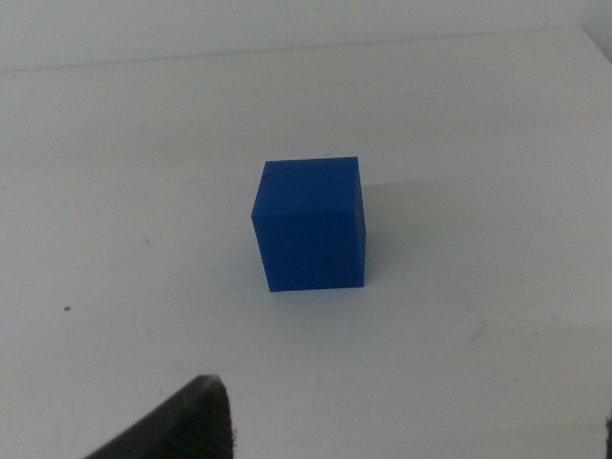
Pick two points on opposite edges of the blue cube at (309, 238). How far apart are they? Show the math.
Physical span ~ 6.9 cm
Edge pixels: (305, 159), (312, 289)
Span in the image = sqrt((312 - 305)**2 + (289 - 159)**2) = 130 px
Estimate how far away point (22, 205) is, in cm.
41.6
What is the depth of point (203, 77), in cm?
57.0
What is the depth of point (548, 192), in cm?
39.1
